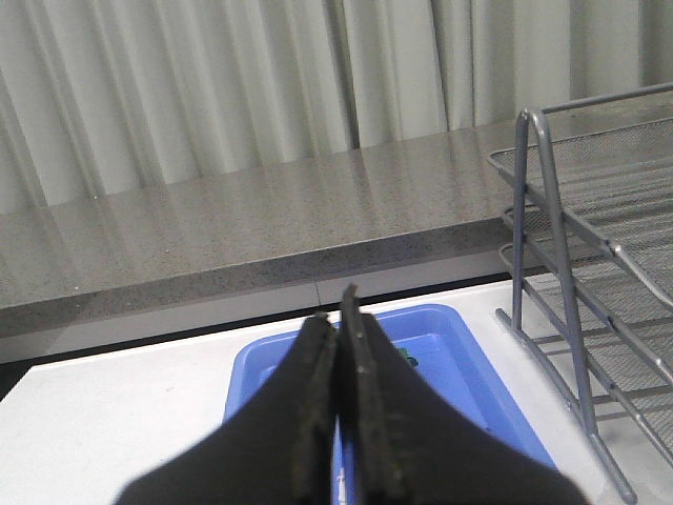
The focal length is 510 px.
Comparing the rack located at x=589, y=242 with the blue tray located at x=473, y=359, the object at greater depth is the blue tray.
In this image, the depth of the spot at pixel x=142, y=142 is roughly 1309 millimetres.
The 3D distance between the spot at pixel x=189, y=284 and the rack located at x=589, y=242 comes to 508 millimetres.
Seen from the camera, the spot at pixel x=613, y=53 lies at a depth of 1265 millimetres.
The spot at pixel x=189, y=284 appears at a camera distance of 701 millimetres.
